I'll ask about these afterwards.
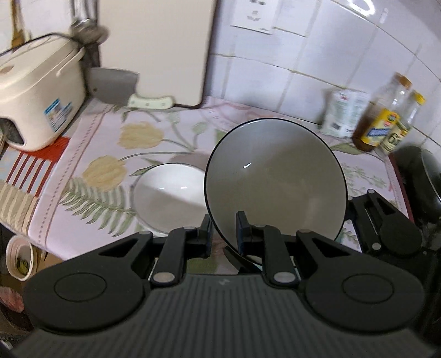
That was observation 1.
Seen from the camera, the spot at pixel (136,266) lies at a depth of 70 millimeters.
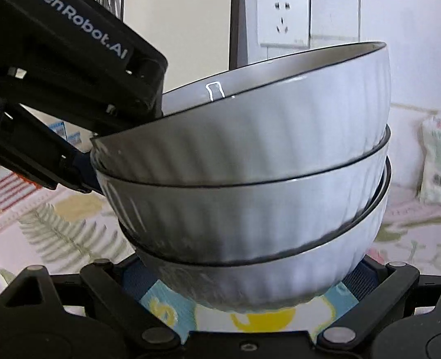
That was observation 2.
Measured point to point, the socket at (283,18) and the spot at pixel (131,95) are 439 millimeters apart.
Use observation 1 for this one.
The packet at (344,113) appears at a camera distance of 446 millimeters.
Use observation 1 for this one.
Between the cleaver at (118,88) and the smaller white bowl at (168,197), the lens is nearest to the smaller white bowl.
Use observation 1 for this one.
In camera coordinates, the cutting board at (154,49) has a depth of 374 millimeters.
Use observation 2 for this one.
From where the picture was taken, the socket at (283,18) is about 435 millimeters away.
